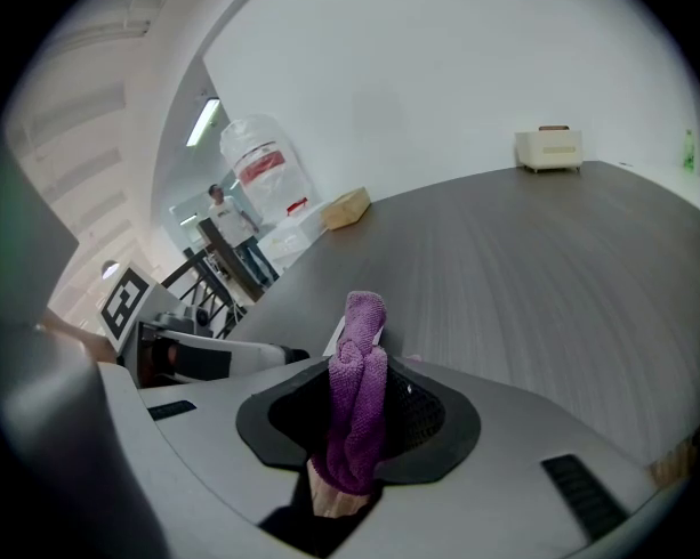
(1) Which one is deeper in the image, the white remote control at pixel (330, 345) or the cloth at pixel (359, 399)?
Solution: the white remote control
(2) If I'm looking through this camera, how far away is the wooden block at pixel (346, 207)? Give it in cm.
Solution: around 53.5 centimeters
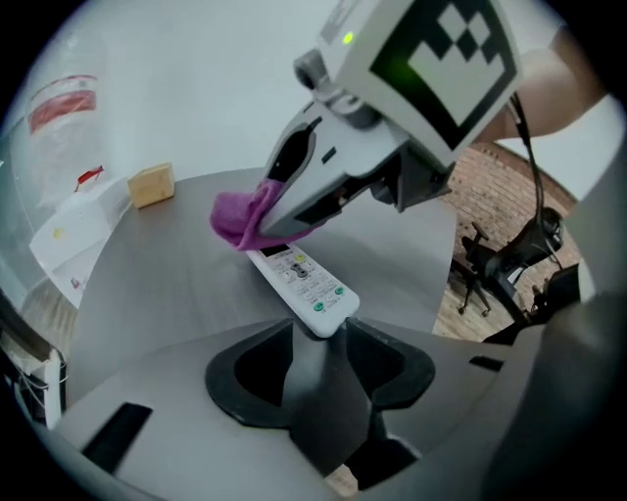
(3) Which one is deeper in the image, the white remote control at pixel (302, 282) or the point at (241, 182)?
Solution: the point at (241, 182)
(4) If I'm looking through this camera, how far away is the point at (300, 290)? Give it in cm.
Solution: around 11.5 centimeters
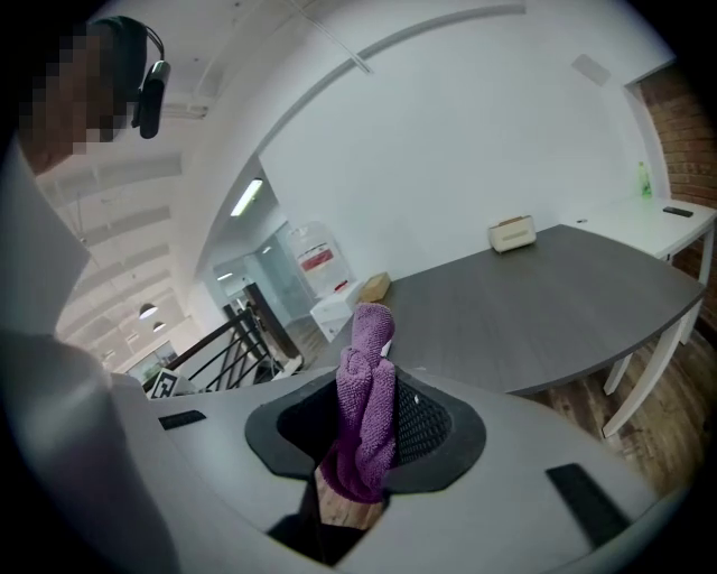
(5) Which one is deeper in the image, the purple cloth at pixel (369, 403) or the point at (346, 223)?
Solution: the point at (346, 223)
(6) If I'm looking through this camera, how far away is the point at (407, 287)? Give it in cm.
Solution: around 85.1 centimeters
